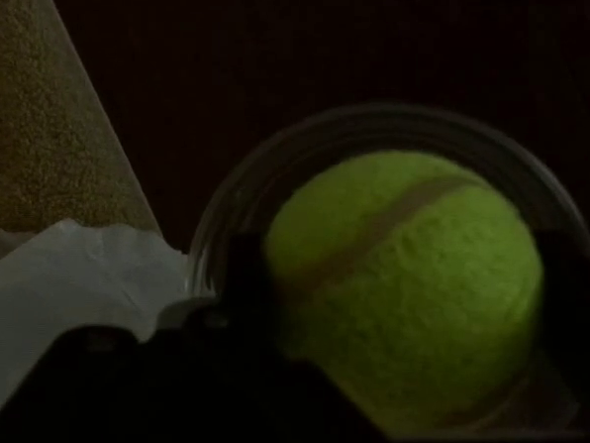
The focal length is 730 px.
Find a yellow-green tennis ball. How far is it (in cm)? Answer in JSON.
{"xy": [398, 243], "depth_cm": 13.7}
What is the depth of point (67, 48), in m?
0.284
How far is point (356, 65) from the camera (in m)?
0.266
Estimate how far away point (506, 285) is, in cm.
13.9
